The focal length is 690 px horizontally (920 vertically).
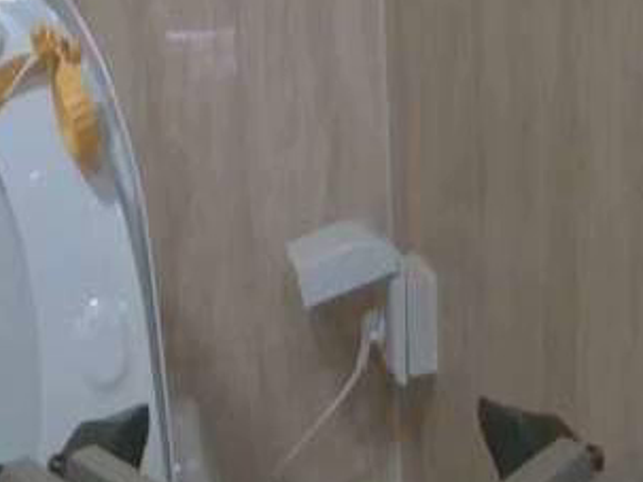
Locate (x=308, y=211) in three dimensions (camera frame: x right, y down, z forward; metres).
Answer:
(-0.017, -0.027, 0.833)

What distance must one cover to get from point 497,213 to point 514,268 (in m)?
0.041

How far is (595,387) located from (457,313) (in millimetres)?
196

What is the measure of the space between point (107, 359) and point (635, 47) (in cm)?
37.3

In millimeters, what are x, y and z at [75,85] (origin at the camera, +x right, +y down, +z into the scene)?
(-173, -81, 472)

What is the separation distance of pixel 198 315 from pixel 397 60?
1.069ft

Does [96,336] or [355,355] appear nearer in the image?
[96,336]

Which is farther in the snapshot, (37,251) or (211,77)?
(211,77)

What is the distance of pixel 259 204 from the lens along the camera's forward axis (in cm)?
82.7

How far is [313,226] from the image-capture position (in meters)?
0.835

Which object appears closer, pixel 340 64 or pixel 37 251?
pixel 37 251

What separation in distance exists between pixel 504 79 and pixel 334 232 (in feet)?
0.864

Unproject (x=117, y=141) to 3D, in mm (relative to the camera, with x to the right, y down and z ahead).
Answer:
(-148, -54, 489)

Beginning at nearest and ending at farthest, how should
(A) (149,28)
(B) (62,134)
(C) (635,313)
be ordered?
(C) (635,313) < (B) (62,134) < (A) (149,28)

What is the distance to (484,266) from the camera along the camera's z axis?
61.2 cm

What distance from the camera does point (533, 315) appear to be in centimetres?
54.2

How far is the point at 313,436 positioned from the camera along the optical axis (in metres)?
0.843

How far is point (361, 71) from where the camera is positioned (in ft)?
2.720

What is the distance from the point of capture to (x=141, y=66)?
800mm

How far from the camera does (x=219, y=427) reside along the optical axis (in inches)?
32.84

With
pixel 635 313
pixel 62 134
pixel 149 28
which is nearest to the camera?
pixel 635 313

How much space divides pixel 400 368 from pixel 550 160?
254mm

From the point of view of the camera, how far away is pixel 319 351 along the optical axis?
84.2 cm
